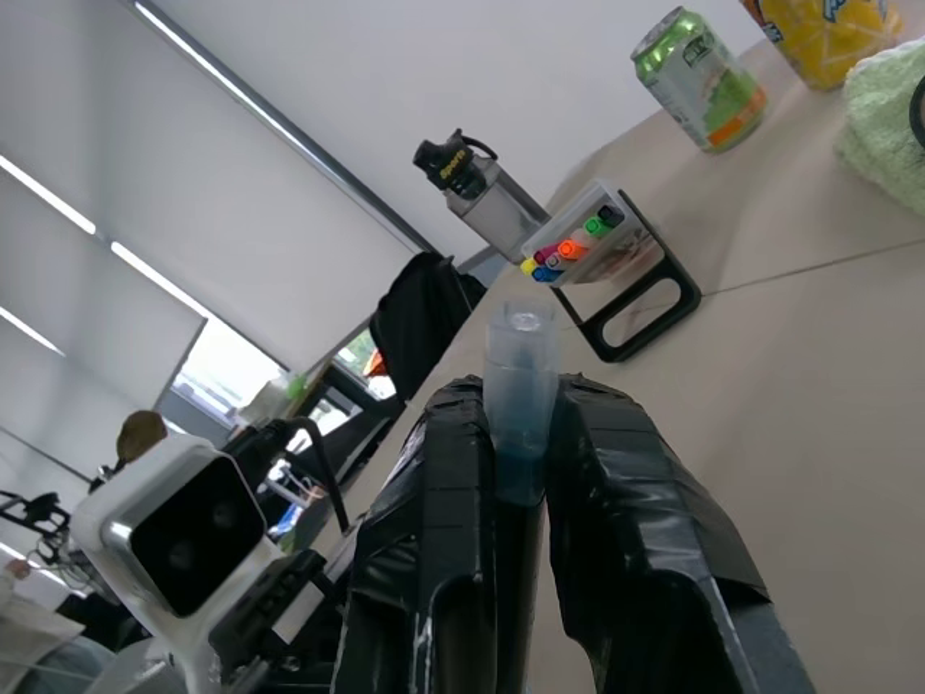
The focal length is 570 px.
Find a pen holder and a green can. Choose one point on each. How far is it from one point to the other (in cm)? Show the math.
Pen holder: pixel (617, 253), depth ≈ 39.0 cm
Green can: pixel (685, 65), depth ≈ 43.1 cm
Gap across the image ≈ 16.4 cm
Depth gap = 43.1 − 39.0 = 4.1 cm
Distance = √(gap across the image² + depth gap²) = √(16.4² + 4.1²) = 16.9 cm
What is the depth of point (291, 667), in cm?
18.0
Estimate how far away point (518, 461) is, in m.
0.081
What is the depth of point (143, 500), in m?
0.173
